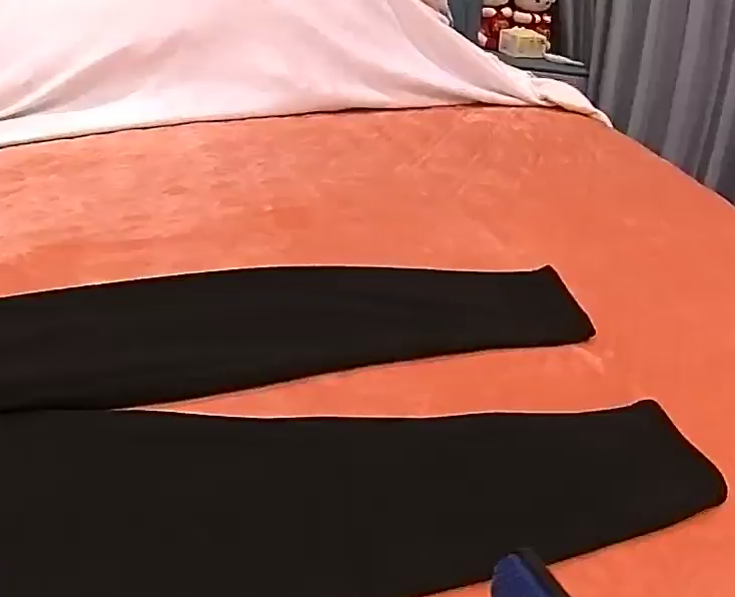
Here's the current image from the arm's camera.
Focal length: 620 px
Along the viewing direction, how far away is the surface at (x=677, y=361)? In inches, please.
23.3 inches.
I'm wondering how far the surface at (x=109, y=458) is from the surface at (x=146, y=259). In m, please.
0.302 metres.
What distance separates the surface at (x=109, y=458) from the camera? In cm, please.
40.4 centimetres.
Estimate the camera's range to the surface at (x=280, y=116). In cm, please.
114.8 centimetres.
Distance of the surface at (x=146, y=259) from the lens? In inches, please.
25.7 inches.
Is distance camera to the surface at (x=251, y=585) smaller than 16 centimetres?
No.
